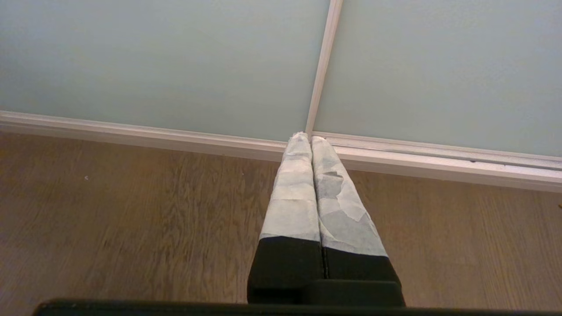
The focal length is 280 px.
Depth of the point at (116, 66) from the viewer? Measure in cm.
50.9 cm

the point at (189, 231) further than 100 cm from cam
No

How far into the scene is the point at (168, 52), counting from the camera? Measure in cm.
46.9 cm

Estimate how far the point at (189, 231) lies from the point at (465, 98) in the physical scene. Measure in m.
0.639 m

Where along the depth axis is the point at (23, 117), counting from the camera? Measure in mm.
719 mm

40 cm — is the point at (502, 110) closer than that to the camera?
No

